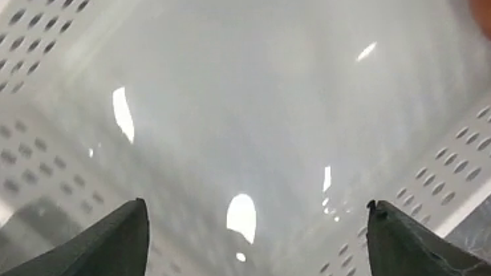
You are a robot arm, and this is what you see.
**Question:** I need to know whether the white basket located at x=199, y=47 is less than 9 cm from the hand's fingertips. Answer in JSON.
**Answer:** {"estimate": false}

